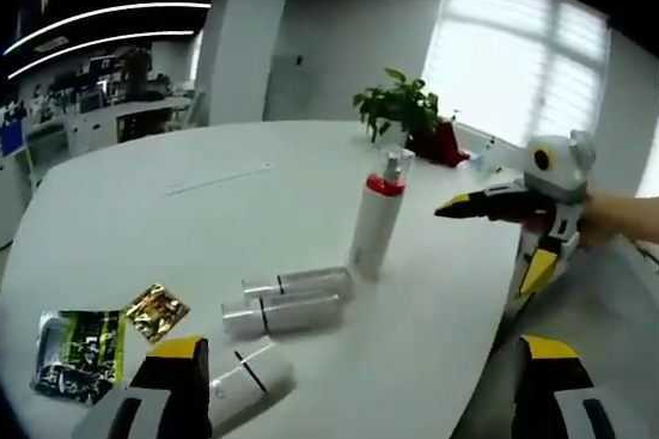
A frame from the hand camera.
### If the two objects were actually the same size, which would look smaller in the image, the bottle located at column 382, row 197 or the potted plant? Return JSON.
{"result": "the potted plant"}

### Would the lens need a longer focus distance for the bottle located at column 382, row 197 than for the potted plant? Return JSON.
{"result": "no"}

